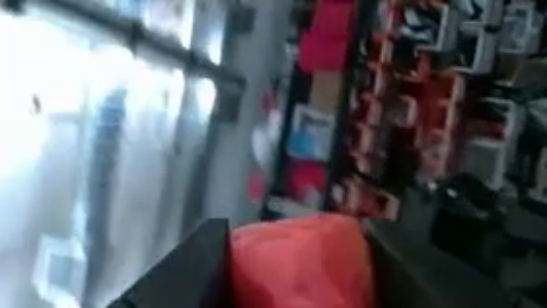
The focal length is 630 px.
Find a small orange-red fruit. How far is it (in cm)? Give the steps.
Position in the image: (302, 302)
Edge pixels: (234, 306), (376, 297)
Apparent size = sqrt((376 - 234)**2 + (306 - 297)**2) = 142 px
Real size ~ 2.0 cm
Distance from the camera = focal length * real size / apparent size = 630 * 2.0 / 142 = 8.9 cm
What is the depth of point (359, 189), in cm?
234.8
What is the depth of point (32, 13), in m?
3.154
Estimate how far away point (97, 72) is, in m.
3.796
